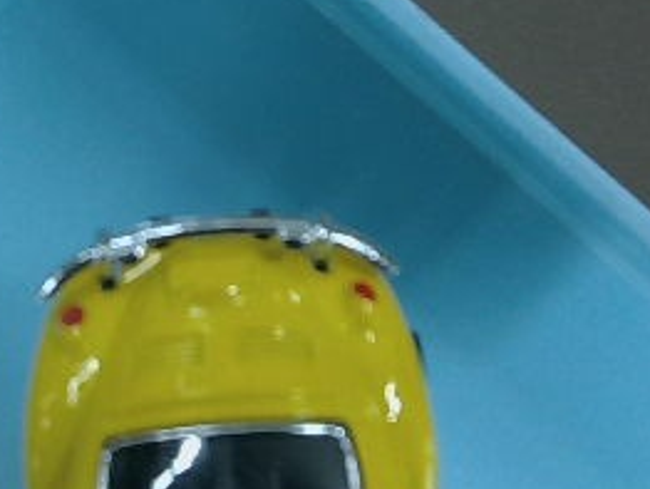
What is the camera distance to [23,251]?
284 millimetres

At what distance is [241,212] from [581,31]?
0.302 ft

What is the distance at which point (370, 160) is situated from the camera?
283mm

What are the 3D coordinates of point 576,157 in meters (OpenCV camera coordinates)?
(0.043, -0.015, 0.205)

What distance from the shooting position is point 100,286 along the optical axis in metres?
0.177

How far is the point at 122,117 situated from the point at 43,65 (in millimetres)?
24

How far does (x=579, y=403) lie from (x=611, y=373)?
11 millimetres

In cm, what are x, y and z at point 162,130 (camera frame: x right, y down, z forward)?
(-4.0, -2.8, 28.0)

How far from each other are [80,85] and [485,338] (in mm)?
118

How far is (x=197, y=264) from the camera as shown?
0.574 feet

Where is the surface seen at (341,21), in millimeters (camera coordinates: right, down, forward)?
(4, -54, 275)

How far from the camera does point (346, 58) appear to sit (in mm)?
278

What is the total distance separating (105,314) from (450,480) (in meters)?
0.150

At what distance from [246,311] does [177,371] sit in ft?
0.045

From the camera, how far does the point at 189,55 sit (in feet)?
0.907

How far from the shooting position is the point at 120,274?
0.578 feet

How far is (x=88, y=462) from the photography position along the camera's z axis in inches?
6.52

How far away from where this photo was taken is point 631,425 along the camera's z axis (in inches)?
11.76
